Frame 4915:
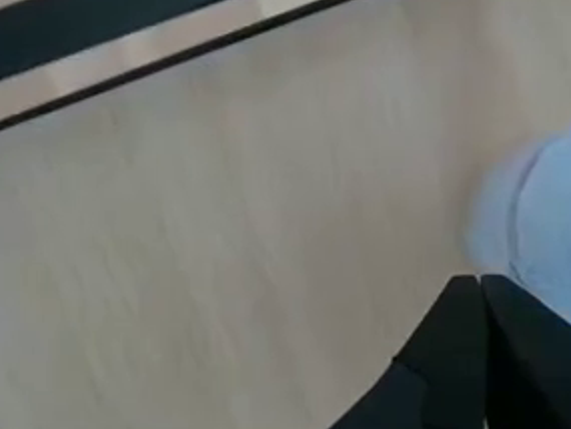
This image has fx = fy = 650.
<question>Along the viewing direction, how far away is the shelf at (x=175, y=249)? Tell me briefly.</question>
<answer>Looks like 14.1 centimetres.</answer>
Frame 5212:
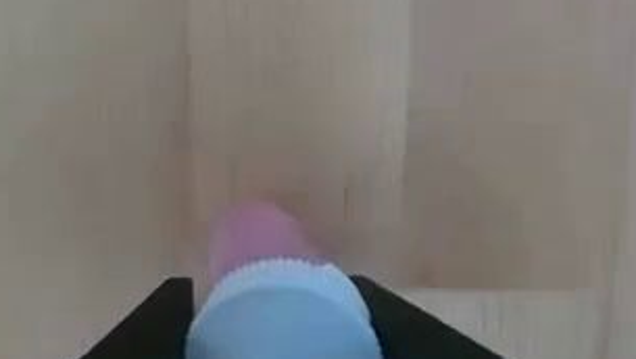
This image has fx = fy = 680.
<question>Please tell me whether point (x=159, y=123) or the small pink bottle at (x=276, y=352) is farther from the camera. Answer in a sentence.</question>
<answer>That would be point (x=159, y=123).</answer>
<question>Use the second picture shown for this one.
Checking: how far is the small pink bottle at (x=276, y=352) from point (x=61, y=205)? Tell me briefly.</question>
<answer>8.5 centimetres or so.</answer>
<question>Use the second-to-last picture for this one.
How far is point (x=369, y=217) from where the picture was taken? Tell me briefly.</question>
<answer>Maybe 13.7 centimetres.</answer>
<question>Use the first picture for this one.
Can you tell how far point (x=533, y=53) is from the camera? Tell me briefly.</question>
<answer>Close to 13.2 centimetres.</answer>
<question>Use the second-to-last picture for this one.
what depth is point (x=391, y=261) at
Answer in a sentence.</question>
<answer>That's 13.6 centimetres.</answer>
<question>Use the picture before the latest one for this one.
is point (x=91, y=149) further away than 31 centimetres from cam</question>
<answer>No.</answer>
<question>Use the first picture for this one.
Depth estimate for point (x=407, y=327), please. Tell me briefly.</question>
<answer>About 13.6 centimetres from the camera.</answer>
